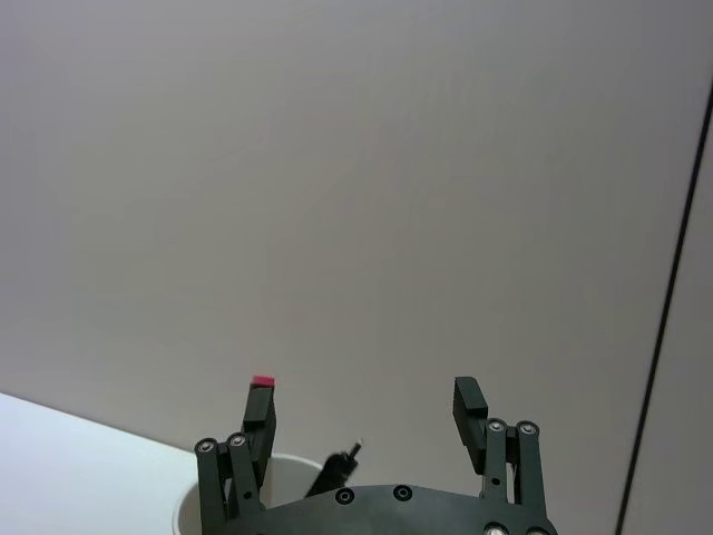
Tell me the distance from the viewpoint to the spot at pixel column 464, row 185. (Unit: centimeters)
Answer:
about 32cm
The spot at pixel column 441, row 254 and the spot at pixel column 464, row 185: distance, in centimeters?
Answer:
about 5cm
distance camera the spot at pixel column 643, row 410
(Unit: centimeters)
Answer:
about 30cm
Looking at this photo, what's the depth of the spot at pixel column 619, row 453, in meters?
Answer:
about 0.31m
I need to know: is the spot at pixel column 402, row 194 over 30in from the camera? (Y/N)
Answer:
N
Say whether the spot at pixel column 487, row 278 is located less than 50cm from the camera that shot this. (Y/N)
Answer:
Y
